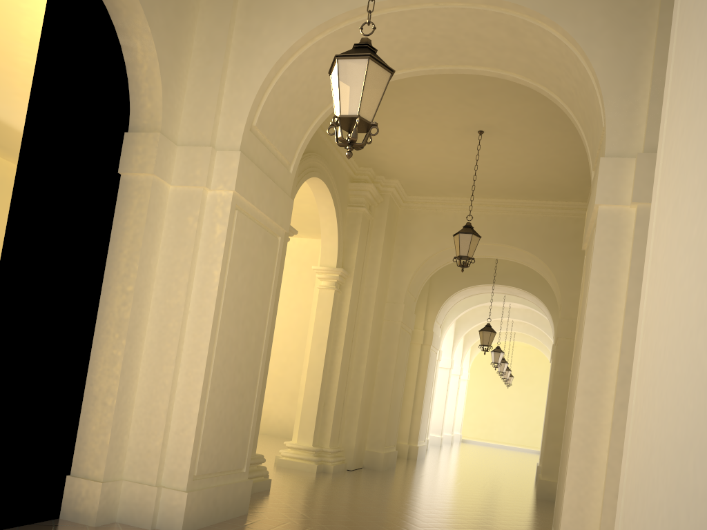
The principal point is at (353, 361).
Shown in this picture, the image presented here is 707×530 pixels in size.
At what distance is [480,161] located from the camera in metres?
12.0

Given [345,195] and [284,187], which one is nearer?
[284,187]

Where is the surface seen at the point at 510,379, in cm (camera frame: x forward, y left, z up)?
(3235, -840, -99)

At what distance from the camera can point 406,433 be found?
18609mm

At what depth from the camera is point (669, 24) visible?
519 centimetres

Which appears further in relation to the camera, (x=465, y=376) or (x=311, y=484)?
(x=465, y=376)

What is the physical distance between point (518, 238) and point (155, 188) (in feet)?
31.7

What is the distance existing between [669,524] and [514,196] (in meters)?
13.2

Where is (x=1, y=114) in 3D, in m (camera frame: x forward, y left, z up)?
(13.31, 7.74, 5.44)

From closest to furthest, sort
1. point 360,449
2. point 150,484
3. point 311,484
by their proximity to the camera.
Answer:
point 150,484
point 311,484
point 360,449

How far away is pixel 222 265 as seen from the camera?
6.33 m

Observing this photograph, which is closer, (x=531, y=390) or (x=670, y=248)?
(x=670, y=248)

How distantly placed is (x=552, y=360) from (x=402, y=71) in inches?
477

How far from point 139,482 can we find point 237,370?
160 centimetres

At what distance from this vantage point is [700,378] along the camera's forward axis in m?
1.29

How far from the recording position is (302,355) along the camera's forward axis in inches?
785

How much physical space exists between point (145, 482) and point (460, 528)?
447 cm

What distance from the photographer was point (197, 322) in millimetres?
6320

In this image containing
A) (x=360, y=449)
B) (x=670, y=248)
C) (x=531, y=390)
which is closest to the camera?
(x=670, y=248)

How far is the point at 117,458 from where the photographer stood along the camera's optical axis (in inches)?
243

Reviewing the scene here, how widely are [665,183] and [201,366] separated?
501 centimetres

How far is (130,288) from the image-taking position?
20.1ft

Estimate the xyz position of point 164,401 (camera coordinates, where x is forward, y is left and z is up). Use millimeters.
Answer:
(6225, 1944, -418)
